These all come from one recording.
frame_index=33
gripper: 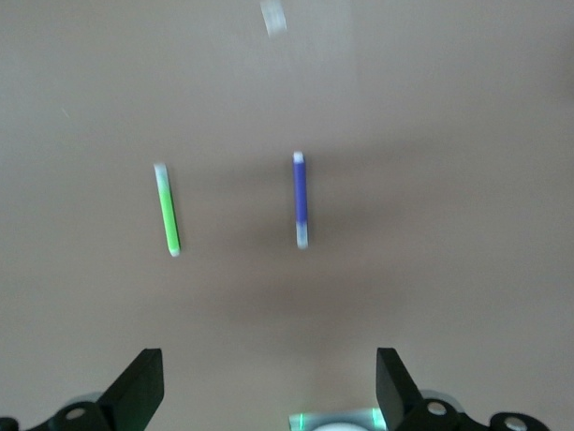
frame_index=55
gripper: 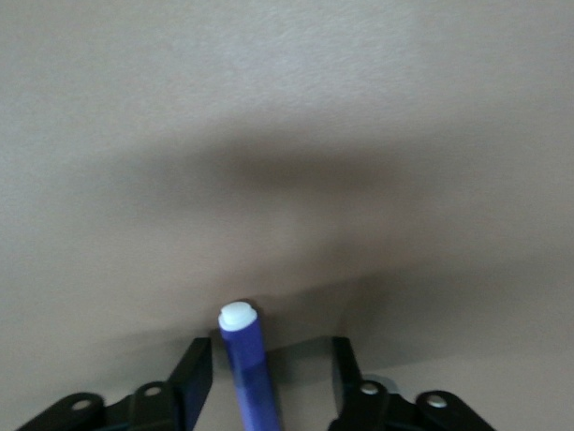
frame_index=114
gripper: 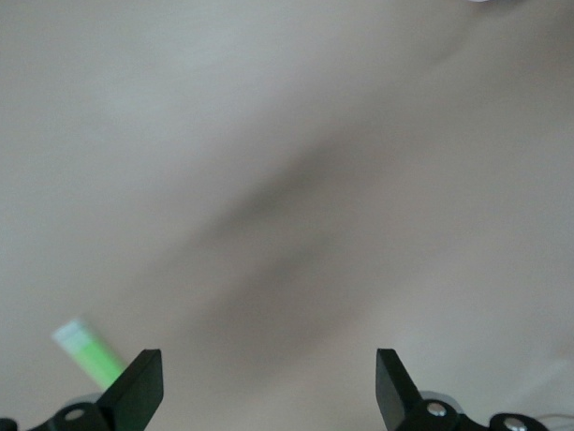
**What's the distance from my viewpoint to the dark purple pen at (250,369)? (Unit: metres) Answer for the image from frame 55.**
0.147 m

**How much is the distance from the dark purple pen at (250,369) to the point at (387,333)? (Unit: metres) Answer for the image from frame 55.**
0.058 m

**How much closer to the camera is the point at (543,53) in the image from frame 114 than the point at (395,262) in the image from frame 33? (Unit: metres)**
0.106 m

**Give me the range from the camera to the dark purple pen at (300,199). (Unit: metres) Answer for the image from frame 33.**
0.506 m

